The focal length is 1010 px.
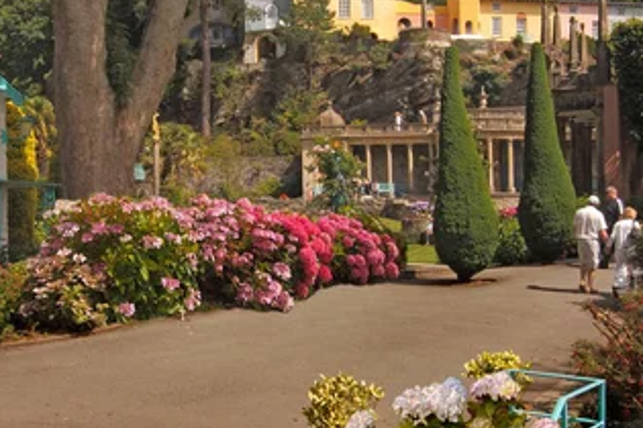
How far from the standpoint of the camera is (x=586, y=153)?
35.2 m

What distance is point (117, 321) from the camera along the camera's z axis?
12913 mm

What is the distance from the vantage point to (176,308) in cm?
1350

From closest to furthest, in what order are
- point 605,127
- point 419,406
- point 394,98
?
1. point 419,406
2. point 605,127
3. point 394,98

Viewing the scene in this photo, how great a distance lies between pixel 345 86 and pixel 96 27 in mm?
56283

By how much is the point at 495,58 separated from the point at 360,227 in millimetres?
55241

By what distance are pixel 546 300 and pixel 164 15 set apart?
294 inches

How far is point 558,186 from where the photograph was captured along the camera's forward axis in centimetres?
2138

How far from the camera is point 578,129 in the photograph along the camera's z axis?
35.4 meters

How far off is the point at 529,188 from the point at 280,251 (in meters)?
7.93

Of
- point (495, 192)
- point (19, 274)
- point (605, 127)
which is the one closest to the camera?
point (19, 274)

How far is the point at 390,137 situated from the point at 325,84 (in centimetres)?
1375

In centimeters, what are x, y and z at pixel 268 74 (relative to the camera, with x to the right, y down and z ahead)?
(-382, -1006, 7198)

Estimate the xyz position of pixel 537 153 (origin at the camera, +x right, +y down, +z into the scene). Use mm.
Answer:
(4546, -1275, 21426)

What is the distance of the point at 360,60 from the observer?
7166 centimetres

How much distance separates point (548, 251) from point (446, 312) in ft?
24.1

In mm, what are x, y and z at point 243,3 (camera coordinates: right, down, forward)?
(-5416, -14753, 69686)

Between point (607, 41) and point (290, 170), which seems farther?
point (290, 170)

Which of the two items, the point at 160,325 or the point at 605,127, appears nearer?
the point at 160,325

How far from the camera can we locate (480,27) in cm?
7947

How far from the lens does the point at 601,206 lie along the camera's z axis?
25908 millimetres

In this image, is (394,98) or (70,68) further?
(394,98)

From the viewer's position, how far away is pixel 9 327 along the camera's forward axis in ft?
39.7
